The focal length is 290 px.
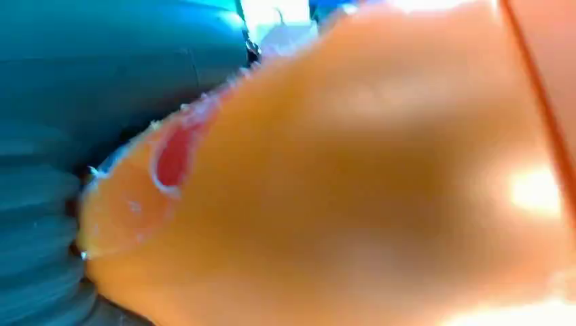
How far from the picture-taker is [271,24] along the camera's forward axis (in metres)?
0.79

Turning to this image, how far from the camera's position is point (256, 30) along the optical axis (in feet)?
2.33

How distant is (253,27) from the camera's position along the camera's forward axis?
69.3cm
